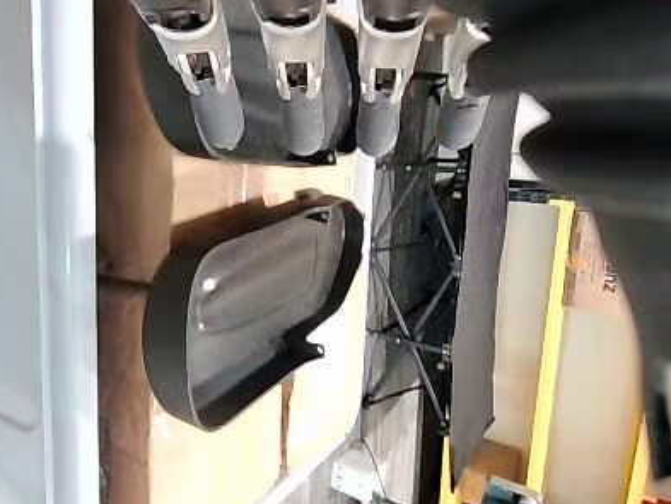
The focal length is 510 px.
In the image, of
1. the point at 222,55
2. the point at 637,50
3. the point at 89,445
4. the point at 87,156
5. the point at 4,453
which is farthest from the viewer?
the point at 4,453

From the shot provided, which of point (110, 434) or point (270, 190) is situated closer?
point (110, 434)

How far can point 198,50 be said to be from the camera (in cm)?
12.8

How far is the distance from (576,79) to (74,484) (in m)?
0.382

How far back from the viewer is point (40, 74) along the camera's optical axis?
11.23 inches

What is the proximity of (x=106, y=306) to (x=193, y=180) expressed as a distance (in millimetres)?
102

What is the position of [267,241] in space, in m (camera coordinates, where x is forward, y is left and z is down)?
(0.406, 0.053, -0.008)

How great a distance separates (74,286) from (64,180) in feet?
0.211

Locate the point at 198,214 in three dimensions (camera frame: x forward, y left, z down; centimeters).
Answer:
(35.4, 9.3, -2.6)

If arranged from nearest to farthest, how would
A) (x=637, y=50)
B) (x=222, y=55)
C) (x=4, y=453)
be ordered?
(x=637, y=50) → (x=222, y=55) → (x=4, y=453)

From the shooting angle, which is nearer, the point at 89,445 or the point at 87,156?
the point at 87,156

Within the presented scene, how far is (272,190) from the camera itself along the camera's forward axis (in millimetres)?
432

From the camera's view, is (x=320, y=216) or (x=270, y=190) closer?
(x=270, y=190)

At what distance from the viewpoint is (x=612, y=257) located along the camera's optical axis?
73 millimetres

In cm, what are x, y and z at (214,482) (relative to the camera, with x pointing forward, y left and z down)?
(40.9, 9.4, 17.9)

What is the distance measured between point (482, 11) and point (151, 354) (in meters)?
0.310

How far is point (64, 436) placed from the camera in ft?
1.087

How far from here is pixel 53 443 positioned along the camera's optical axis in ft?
1.089

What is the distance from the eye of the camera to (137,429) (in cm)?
36.1

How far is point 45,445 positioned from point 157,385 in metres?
0.078

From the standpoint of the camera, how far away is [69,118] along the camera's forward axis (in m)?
0.296

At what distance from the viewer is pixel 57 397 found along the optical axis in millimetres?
326
